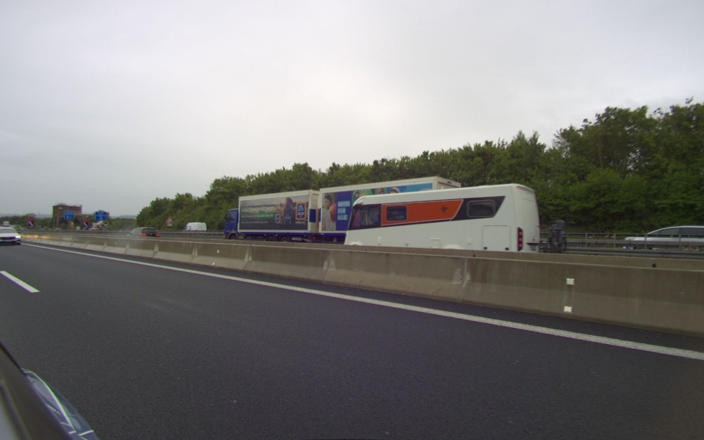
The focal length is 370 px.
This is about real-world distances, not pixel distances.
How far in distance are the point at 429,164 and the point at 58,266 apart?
163 ft

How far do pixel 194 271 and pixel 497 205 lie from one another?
9696 mm

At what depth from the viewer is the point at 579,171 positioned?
129 ft

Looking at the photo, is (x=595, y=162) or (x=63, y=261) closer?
(x=63, y=261)

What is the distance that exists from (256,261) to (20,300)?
17.5ft

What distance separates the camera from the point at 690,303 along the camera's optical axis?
4773 mm

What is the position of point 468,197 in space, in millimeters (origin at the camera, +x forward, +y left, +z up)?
(11556, -3840, 647)

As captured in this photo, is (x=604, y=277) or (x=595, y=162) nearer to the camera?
(x=604, y=277)

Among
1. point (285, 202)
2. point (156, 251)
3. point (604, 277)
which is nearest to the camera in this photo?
point (604, 277)

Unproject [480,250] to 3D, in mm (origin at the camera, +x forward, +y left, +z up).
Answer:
(11217, -4091, -949)

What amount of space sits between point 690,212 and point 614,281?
36987 millimetres

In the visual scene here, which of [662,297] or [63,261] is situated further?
[63,261]

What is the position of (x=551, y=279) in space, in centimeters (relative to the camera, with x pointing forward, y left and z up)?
(584, -327, -95)

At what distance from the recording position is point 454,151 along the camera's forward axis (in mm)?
58028

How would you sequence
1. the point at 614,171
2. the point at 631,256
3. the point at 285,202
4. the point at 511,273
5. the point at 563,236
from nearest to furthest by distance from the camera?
the point at 511,273 < the point at 631,256 < the point at 563,236 < the point at 285,202 < the point at 614,171

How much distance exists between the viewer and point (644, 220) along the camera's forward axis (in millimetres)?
9668

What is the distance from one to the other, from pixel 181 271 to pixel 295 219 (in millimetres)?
11397

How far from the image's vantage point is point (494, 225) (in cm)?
1098

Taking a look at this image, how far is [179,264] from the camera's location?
13885mm

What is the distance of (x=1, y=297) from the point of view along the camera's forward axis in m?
7.81

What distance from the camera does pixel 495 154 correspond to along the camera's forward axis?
51531 mm

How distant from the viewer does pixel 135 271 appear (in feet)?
39.6

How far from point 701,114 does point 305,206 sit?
4062cm
